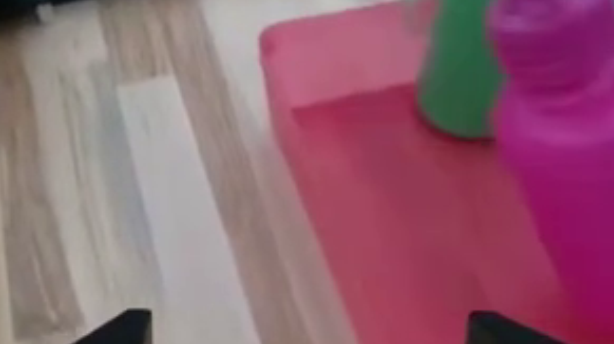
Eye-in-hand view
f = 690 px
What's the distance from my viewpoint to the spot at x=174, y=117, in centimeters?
Estimated at 47.8 cm.
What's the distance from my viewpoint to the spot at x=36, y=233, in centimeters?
Estimated at 41.0 cm.
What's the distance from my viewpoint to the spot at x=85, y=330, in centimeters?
Estimated at 37.1 cm.
